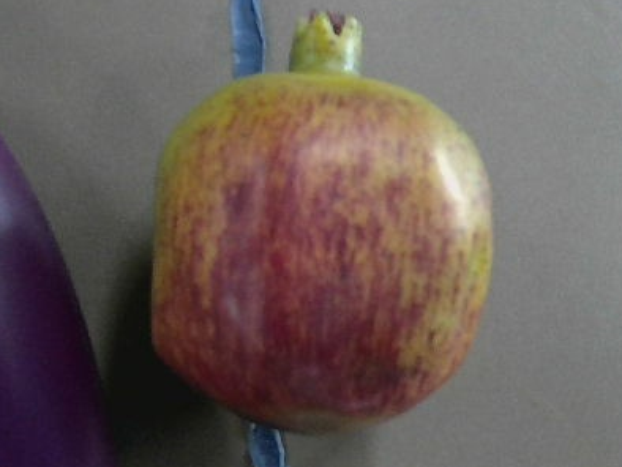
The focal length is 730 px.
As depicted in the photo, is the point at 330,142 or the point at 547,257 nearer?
the point at 330,142

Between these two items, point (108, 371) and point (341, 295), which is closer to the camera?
point (341, 295)

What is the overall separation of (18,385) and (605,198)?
16.4 cm

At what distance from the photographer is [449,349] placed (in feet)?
0.447

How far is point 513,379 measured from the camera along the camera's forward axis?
20.2 centimetres

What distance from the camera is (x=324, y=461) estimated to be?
0.192 metres

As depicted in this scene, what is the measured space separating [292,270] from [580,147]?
0.403 ft

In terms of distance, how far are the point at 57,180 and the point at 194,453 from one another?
0.080m

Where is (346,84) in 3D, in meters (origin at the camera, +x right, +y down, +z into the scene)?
(0.007, -0.028, 0.139)

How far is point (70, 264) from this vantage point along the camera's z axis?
187 mm

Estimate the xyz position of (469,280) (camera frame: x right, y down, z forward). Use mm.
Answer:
(29, 9, 135)

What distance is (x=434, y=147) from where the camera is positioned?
13.3 cm

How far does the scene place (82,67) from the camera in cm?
19.3

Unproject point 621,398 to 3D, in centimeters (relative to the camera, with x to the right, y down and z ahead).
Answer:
(8.8, 4.7, 20.7)

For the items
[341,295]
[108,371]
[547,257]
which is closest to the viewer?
[341,295]

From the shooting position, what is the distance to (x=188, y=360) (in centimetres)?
13.9

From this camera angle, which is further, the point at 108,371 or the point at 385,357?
the point at 108,371

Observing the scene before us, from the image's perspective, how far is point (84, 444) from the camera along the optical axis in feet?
0.505

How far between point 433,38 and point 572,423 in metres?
0.115

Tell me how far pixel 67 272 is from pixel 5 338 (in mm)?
23

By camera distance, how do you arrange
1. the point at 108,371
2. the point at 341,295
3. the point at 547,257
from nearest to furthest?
the point at 341,295 → the point at 108,371 → the point at 547,257

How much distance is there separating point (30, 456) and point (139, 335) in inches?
1.87

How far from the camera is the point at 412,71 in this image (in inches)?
8.14
